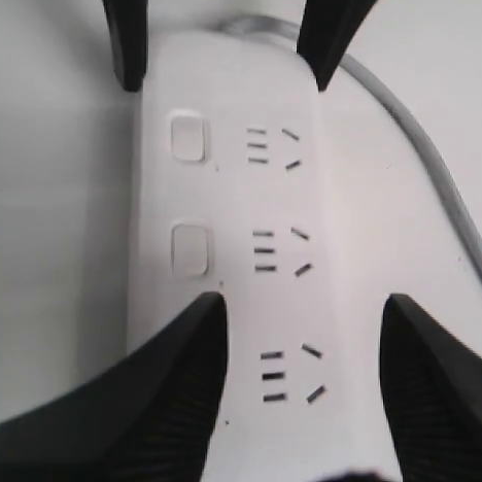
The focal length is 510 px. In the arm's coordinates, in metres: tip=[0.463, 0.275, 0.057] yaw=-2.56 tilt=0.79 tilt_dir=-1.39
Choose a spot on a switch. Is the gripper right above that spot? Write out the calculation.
Switch: at (188, 239)
Spot straight below the gripper: (245, 367)
Gap right in the image: about -0.021 m
Gap up in the image: about 0.039 m
Image right, in the arm's axes = (cos(yaw), sin(yaw)) = (cos(-2.56), sin(-2.56)) = (-0.836, -0.549)
Image up, in the arm's axes = (-sin(yaw), cos(yaw)) = (0.549, -0.836)
Move = gap right * image right + gap up * image up = -0.021 * (-0.836, -0.549) + 0.039 * (0.549, -0.836) = (0.039, -0.021) m
New position = tip + move = (0.463, 0.275) + (0.039, -0.021) = (0.502, 0.254) m
Distance to move = sqrt(0.039^2 + (-0.021)^2) = 0.044 m
Lined up (within 0.02 m)? 0.044 >= 0.02, so no
